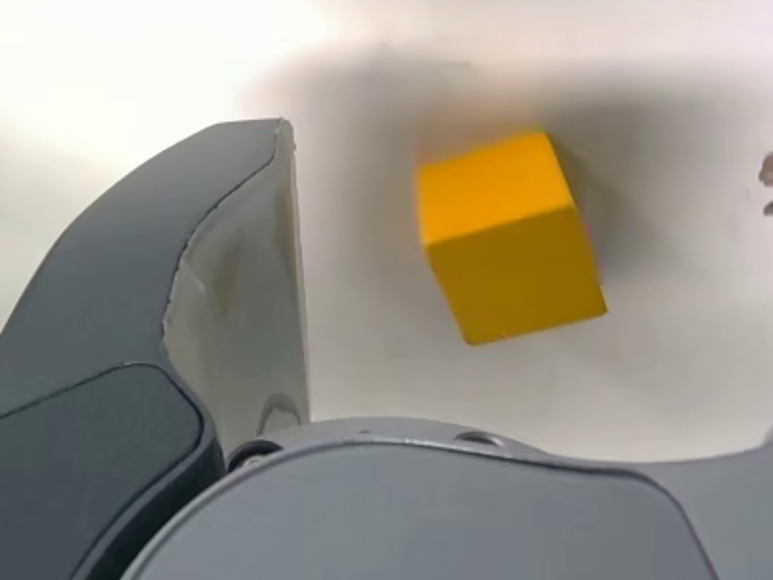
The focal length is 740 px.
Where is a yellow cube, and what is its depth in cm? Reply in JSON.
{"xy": [502, 231], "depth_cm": 19.1}
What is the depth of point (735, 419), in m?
0.27
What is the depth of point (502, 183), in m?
0.20
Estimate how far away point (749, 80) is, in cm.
20.1
